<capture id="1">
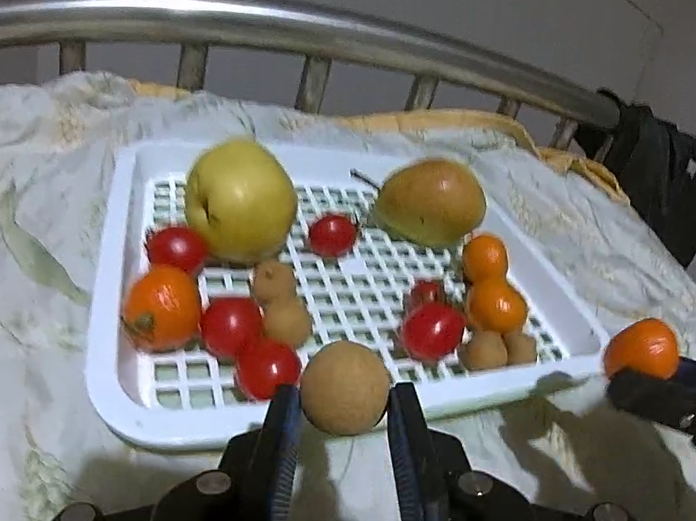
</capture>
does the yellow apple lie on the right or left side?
left
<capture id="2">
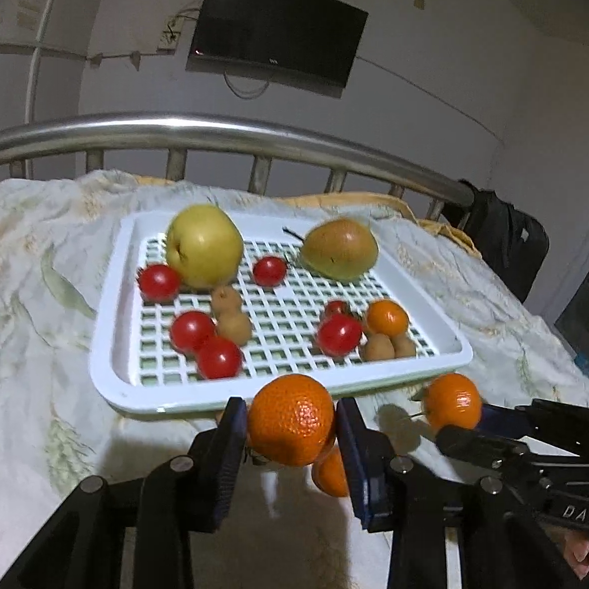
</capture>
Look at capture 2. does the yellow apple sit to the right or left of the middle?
left
